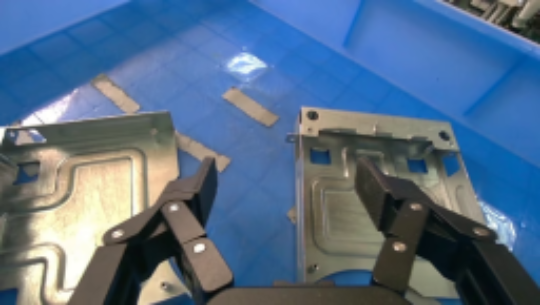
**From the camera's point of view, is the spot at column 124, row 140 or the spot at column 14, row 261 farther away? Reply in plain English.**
Between the spot at column 14, row 261 and the spot at column 124, row 140, the more distant from the lens is the spot at column 124, row 140.

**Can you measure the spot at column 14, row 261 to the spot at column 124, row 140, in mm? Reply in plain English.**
The distance of the spot at column 14, row 261 from the spot at column 124, row 140 is about 113mm.

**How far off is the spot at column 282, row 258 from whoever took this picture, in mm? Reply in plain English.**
Seen from the camera, the spot at column 282, row 258 lies at a depth of 220mm.

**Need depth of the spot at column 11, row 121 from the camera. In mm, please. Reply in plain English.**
The depth at the spot at column 11, row 121 is 244mm.

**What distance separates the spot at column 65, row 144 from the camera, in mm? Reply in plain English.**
Seen from the camera, the spot at column 65, row 144 lies at a depth of 235mm.

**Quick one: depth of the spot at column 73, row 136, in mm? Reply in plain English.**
The spot at column 73, row 136 is at a depth of 233mm.

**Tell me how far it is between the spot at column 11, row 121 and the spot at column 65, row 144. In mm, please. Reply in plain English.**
The spot at column 11, row 121 and the spot at column 65, row 144 are 61mm apart.

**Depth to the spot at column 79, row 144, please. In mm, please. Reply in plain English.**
The distance from the camera to the spot at column 79, row 144 comes out to 238mm.

